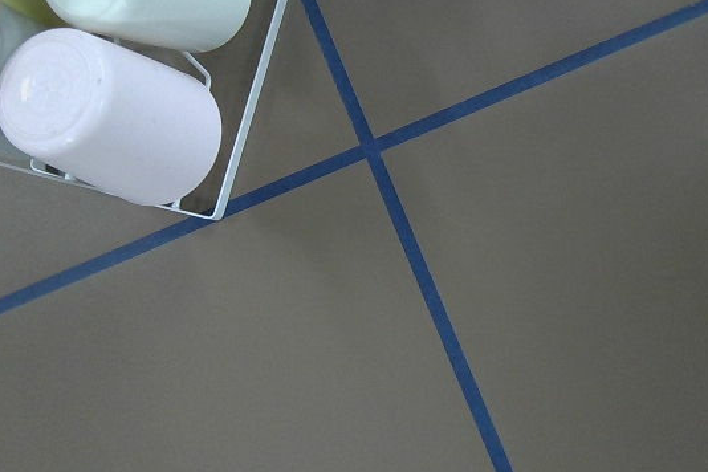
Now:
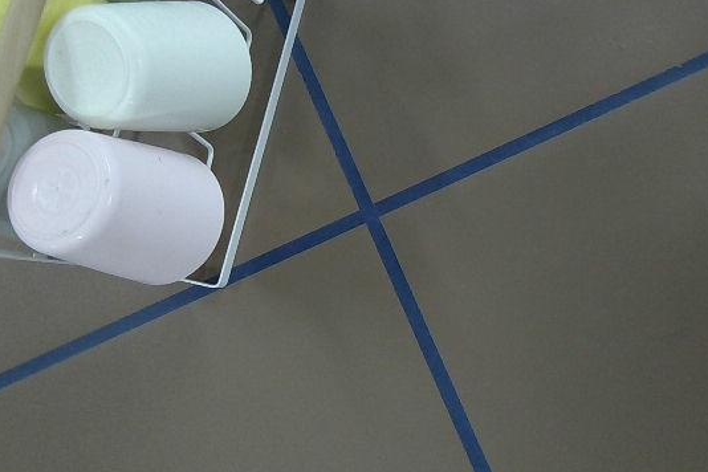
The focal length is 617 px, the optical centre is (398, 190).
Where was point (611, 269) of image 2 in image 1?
[616, 210]
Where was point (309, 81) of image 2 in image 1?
[311, 12]
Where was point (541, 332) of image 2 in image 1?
[542, 272]
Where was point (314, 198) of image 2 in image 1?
[314, 131]
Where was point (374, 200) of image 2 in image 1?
[375, 136]
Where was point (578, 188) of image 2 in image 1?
[585, 128]
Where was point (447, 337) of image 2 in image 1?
[446, 275]
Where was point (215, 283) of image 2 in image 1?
[210, 214]
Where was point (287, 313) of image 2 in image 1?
[283, 247]
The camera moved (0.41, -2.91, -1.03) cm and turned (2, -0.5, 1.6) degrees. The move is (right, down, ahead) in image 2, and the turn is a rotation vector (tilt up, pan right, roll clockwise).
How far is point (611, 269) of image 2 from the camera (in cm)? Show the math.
In image 1: (616, 210)
Lens distortion: small
Without the rotation = (616, 210) rotated by (-2, 0.5, -1.6) degrees = (623, 225)
Parallax in y = 225 − 269 = -44 px
Pixels from centre = 225 − 190 = 35 px
Depth = (focal length × move down − pixels from centre × move ahead) / parallax = (617 × (-2.91) − 35 × (-1.03)) / (-44) = (-1795.47 − (-36.05)) / (-44) = -1759.42 / (-44) = 40.0 cm
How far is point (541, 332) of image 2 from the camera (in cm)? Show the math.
In image 1: (542, 272)
Lens distortion: small
Without the rotation = (542, 272) rotated by (-2, 0.5, -1.6) degrees = (551, 290)
Parallax in y = 290 − 332 = -42 px
Pixels from centre = 290 − 190 = 100 px
Depth = (focal length × move down − pixels from centre × move ahead) / parallax = (617 × (-2.91) − 100 × (-1.03)) / (-42) = (-1795.47 − (-103)) / (-42) = -1692.47 / (-42) = 40.3 cm
